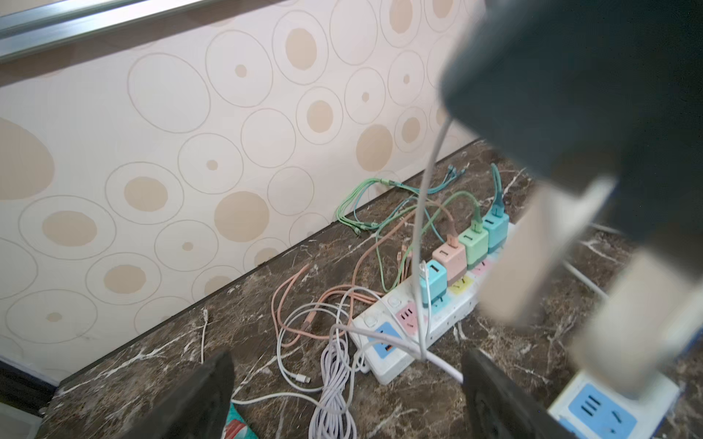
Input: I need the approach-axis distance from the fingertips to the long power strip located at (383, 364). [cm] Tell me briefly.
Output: Looks like 12.2 centimetres.
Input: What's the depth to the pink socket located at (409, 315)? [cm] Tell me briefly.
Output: Close to 32.2 centimetres.
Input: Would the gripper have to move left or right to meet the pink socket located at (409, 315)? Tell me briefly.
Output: Looks like right.
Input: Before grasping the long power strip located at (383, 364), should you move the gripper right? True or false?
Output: true
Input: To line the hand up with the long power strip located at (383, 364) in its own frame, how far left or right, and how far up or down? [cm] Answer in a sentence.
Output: It's 4.3 centimetres to the right and 18.1 centimetres down in the gripper's frame.
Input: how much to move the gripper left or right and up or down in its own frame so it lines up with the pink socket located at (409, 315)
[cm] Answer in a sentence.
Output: The sideways and vertical offset from the gripper's axis to the pink socket located at (409, 315) is 8.3 centimetres to the right and 16.2 centimetres down.
